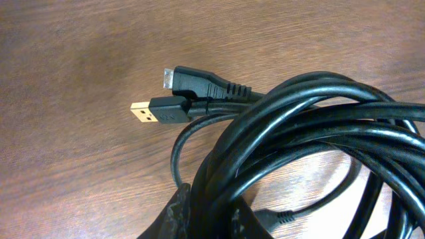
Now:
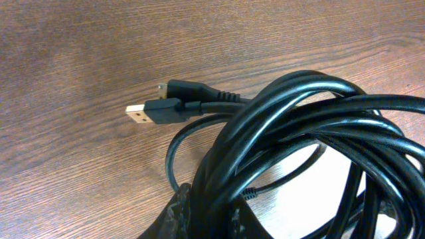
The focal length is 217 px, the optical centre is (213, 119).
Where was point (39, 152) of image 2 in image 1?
[188, 153]
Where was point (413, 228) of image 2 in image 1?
out of view
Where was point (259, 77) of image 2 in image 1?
[402, 93]
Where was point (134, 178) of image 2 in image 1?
[262, 188]
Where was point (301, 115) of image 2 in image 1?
on the gripper
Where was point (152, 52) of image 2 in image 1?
[286, 68]
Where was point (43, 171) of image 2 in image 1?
[189, 170]
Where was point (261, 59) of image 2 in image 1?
[406, 73]
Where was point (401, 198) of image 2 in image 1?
moved
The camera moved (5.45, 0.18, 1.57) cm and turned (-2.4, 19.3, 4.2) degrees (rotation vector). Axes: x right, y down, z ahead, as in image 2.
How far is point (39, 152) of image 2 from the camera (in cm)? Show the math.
Match in image 1: (188, 153)
Lens distortion: small
With the camera's turn undone = (188, 153) rotated by (2.4, -19.3, -4.2) degrees = (111, 151)
Shift in x = 111 − 39 = 72 px
Pixels from centre = 111 − 213 = -102 px
Depth = (focal length × move right − pixels from centre × move ahead) / shift = (217 × 5.45 − (-102) × 1.57) / 72 = (1182.65 − (-160.14)) / 72 = 1342.79 / 72 = 18.6 cm
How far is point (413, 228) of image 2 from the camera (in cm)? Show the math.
Match in image 1: out of view, so can't triangulate
Depth by eye ≈ 9.3 cm
